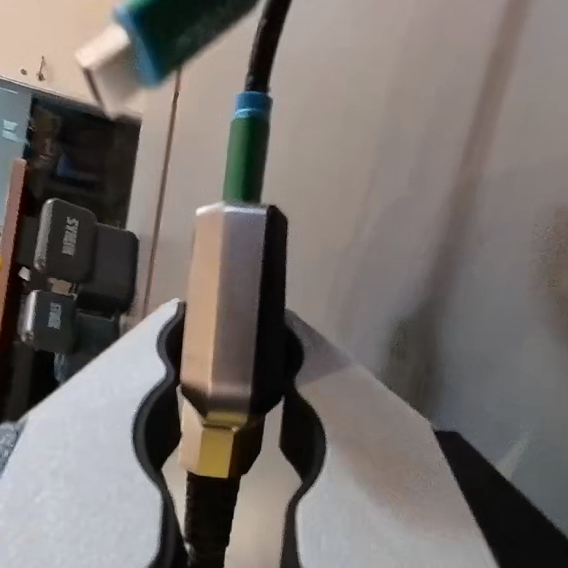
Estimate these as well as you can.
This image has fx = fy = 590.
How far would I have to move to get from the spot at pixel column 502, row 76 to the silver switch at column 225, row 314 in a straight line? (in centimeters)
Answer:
~9.5 cm
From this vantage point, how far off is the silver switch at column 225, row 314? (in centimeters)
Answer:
~10.2 cm
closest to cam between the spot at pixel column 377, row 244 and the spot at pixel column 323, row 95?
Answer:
the spot at pixel column 377, row 244
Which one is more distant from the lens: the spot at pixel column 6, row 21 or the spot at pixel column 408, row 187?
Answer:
the spot at pixel column 6, row 21
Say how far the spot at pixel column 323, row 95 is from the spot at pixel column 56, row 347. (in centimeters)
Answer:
~35.2 cm
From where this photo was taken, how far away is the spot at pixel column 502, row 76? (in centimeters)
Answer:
~15.3 cm
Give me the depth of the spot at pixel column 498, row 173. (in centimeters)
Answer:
~14.6 cm
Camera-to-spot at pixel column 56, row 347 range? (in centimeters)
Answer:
~49.3 cm
